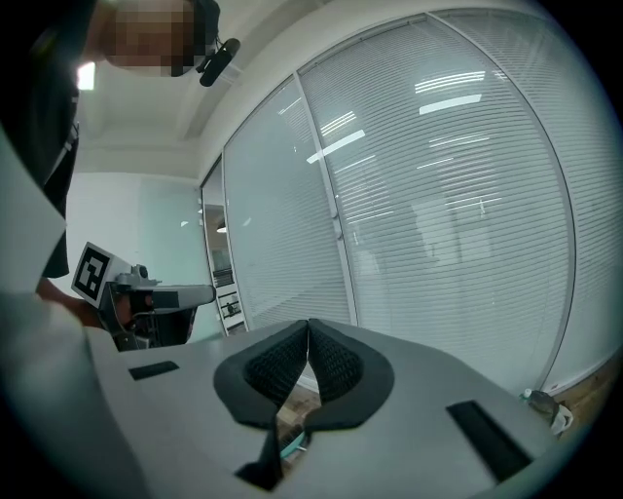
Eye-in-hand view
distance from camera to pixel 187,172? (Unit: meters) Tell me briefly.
1.9 meters.
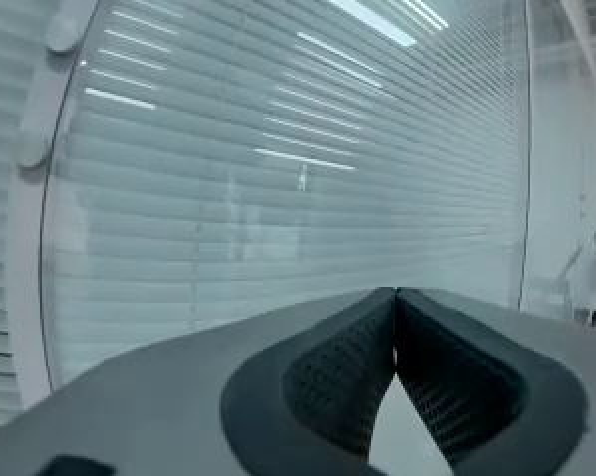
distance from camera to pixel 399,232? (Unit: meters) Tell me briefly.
0.5 meters.
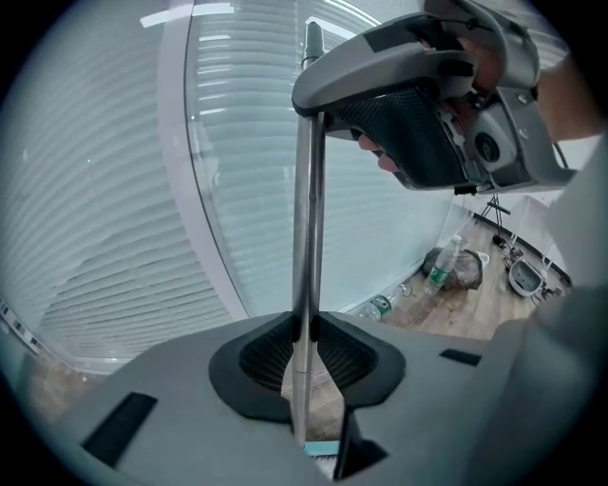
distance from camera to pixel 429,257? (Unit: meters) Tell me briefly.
0.7 meters.
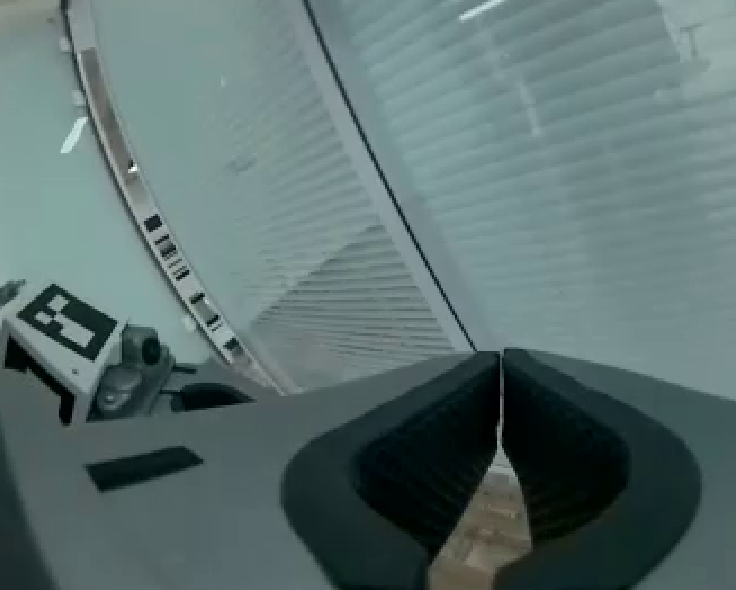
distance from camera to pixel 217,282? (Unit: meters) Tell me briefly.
1.2 meters.
